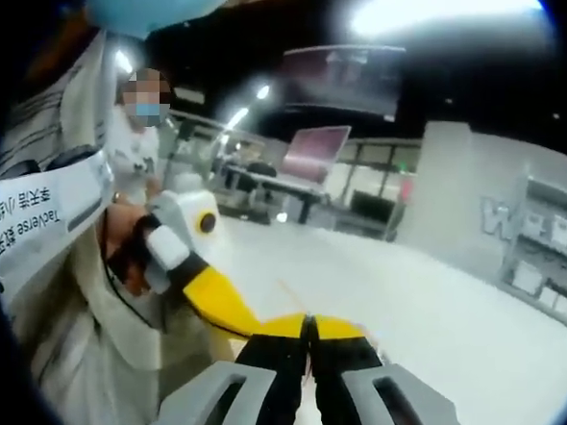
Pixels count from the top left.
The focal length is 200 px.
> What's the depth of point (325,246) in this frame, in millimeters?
The depth is 522 mm.
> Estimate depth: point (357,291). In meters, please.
Depth: 0.293 m.
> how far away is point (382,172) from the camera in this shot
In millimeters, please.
Close to 3627 mm.
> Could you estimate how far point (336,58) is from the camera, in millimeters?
About 643 mm.
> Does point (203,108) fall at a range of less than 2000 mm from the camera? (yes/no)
No.
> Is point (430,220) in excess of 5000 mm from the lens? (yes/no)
No.
